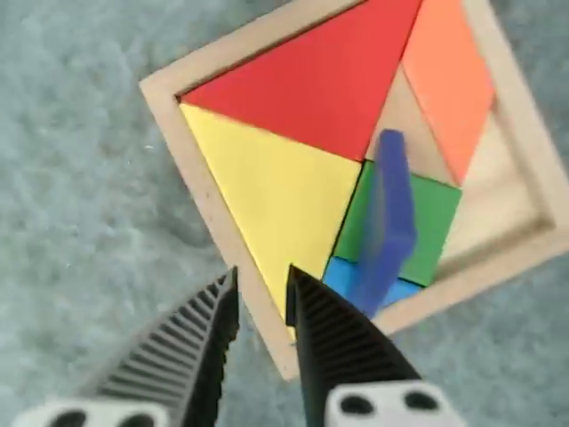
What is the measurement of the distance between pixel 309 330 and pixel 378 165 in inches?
2.18

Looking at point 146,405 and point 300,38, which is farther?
point 300,38

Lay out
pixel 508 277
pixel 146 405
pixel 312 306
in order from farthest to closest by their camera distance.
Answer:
1. pixel 508 277
2. pixel 312 306
3. pixel 146 405

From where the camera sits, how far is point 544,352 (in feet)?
0.46

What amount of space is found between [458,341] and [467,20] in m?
0.10

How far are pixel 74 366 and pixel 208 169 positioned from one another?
0.296ft

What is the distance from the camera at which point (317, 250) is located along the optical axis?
134 mm

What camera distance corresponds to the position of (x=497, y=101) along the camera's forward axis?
126 mm

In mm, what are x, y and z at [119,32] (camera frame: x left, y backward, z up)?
(47, -121, 53)

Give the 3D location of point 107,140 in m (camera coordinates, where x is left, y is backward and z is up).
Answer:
(0.053, -0.127, 0.022)

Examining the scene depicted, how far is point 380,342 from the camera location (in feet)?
0.29

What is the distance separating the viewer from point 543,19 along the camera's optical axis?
0.12 m

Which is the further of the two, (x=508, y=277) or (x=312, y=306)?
(x=508, y=277)

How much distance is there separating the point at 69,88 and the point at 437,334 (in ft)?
0.47

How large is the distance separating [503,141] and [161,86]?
10.8cm

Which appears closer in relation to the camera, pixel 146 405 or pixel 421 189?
pixel 146 405

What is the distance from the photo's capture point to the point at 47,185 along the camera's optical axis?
0.13 meters

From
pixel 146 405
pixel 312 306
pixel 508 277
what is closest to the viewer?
pixel 146 405

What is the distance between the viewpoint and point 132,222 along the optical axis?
0.13 meters

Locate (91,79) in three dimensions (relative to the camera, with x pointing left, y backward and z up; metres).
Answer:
(0.056, -0.122, 0.040)

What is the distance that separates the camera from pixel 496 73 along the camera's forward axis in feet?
0.40

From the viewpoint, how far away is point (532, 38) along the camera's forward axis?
4.90 inches

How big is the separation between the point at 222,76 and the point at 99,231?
0.07m
